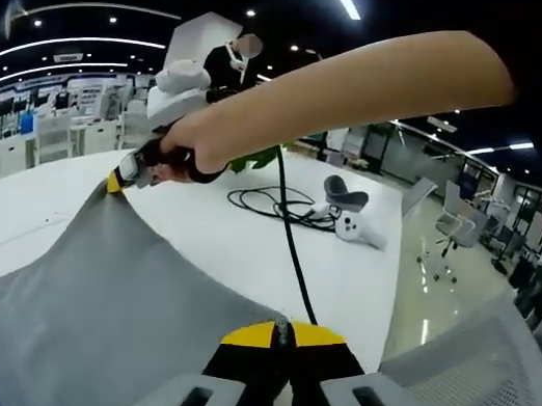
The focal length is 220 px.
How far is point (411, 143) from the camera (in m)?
5.255
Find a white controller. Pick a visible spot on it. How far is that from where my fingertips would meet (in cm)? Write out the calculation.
Where the fingertips would meet: at (288, 308), depth ~ 12.4 cm
White controller: at (353, 228), depth ~ 51.4 cm
Ahead = object depth - fingertip depth = 51.4 - 12.4 = 39.0 cm
Right of the fingertips ~ 14.8 cm
Down from the fingertips ~ -3.7 cm
Total distance = sqrt(ahead**2 + right**2 + down**2) = sqrt(39.0**2 + 14.8**2 + (-3.7)**2) = 41.9 cm
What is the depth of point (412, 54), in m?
0.095
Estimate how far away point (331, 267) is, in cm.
40.2
